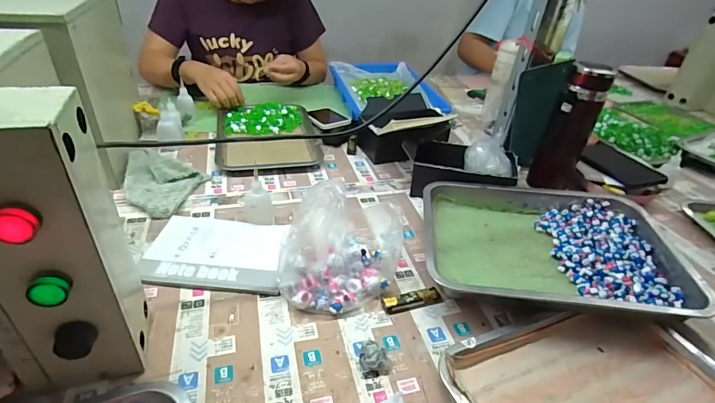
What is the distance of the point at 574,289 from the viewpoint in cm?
52.0

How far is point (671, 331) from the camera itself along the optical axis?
0.482 m

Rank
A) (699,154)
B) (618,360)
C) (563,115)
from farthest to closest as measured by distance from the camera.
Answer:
1. (699,154)
2. (563,115)
3. (618,360)

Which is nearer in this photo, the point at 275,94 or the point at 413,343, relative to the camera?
the point at 413,343

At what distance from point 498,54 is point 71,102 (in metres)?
0.826

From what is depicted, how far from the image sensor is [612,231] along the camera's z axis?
1.936 ft

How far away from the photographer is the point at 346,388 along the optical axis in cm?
41.4

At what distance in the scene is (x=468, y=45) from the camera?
1.293 m

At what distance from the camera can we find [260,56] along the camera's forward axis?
3.509 feet

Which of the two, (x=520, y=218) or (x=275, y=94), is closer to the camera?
(x=520, y=218)

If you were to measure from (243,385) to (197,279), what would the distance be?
165 mm

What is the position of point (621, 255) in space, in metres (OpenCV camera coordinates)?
(0.369, 0.075, 0.546)

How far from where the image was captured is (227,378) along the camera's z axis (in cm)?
41.1

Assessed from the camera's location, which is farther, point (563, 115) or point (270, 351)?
point (563, 115)

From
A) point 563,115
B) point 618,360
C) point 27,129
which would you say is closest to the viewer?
point 27,129

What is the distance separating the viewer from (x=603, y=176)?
26.99 inches

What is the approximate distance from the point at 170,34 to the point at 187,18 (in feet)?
0.194

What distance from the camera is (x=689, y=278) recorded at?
19.51 inches

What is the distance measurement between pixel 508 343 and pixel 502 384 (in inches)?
2.04

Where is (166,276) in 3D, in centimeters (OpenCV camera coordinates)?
(-25.0, 9.7, 51.1)

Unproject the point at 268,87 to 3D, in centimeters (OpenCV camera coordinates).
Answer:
(-24.0, -30.7, 105.1)

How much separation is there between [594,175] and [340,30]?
2023 mm

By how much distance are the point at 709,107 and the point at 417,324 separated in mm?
1111
